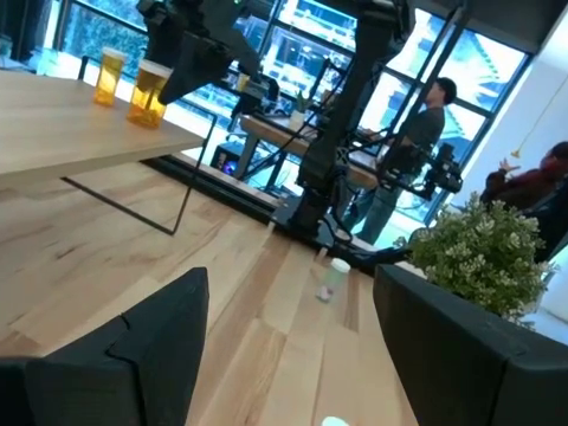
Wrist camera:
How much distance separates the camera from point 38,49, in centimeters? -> The camera is 388.5 cm from point 38,49.
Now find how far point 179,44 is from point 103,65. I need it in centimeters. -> approx 8.9 cm
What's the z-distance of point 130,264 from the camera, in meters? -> It's about 0.434 m away.
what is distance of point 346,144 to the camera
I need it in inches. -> Its depth is about 26.5 in.
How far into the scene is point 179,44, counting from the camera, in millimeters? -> Its depth is about 428 mm.
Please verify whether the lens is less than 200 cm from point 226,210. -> yep
